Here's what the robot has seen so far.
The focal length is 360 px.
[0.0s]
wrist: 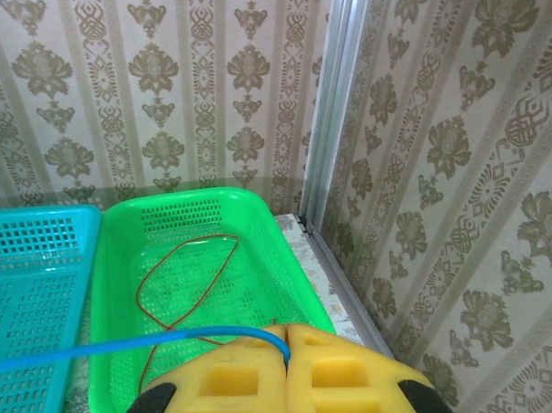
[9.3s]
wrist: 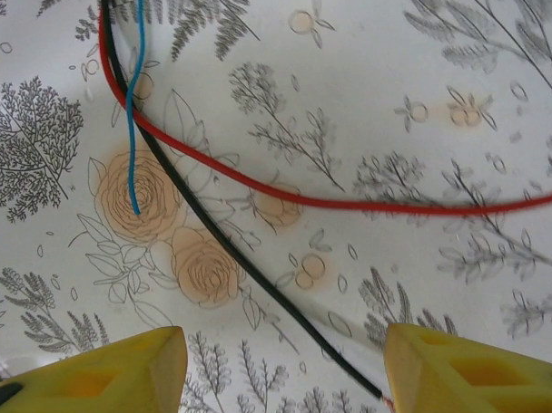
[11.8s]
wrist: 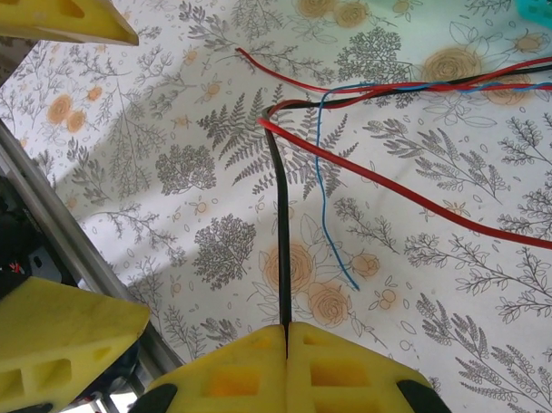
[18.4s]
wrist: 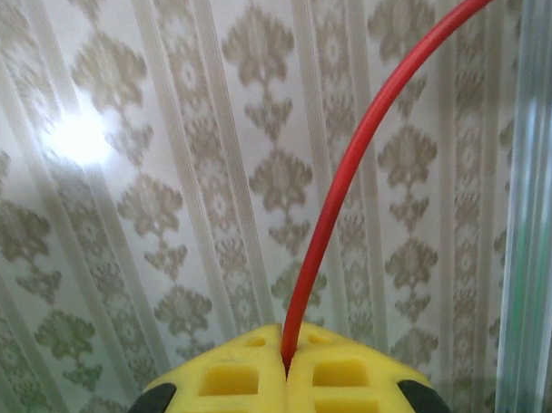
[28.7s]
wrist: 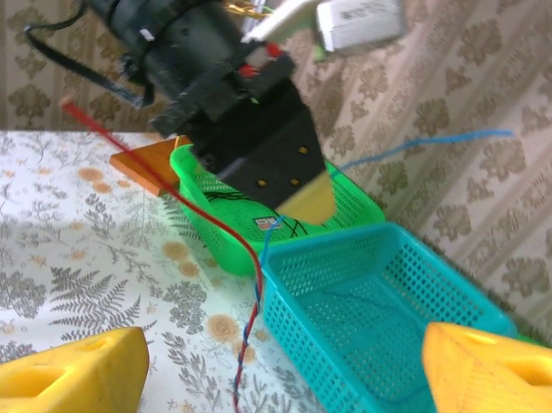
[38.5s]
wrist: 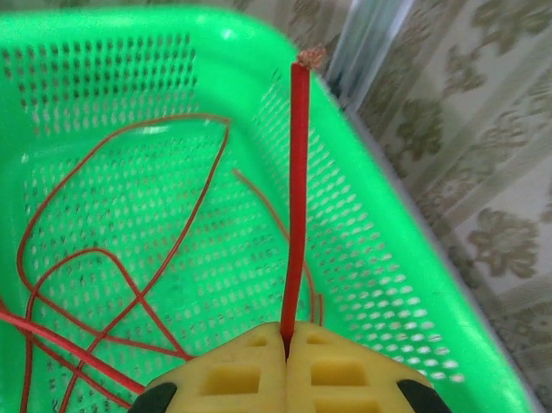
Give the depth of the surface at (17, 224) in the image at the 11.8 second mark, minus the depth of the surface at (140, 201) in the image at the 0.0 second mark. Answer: -212 mm
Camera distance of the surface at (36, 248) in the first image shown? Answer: 551 mm
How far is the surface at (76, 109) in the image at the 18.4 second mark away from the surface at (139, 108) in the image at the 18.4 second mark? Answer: 59 mm
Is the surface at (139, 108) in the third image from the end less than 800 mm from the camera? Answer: Yes
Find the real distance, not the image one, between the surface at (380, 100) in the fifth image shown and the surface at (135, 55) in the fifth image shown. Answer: 612 mm
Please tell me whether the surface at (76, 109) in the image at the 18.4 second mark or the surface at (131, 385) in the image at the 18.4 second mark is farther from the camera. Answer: The surface at (131, 385) in the image at the 18.4 second mark
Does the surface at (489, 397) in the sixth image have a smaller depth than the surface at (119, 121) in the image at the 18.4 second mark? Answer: Yes
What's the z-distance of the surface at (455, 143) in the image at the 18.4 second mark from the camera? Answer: 386 mm
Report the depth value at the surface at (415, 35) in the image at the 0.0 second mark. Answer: 423 mm
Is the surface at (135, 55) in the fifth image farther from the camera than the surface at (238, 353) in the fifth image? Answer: No
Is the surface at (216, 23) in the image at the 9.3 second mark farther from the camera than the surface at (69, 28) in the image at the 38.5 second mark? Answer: No
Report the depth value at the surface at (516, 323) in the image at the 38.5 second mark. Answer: 315 mm
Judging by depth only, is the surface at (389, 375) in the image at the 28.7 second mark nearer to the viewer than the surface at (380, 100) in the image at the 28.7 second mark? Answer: Yes
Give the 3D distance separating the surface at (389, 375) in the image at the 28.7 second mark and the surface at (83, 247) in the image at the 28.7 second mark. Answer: 457 mm
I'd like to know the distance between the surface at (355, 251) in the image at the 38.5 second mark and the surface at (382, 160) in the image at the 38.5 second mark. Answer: 221 mm
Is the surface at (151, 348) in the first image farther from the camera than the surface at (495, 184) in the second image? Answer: Yes
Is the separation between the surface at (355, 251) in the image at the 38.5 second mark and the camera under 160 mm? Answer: No
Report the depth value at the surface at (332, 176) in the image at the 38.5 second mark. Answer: 242 mm
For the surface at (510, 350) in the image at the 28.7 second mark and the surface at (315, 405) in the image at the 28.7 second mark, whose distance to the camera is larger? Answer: The surface at (315, 405) in the image at the 28.7 second mark
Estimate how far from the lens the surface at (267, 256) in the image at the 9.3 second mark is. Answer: 132 mm
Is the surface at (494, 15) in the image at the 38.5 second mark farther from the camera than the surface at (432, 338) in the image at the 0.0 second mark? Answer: No
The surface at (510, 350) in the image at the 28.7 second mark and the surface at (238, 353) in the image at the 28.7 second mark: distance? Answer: 407 mm
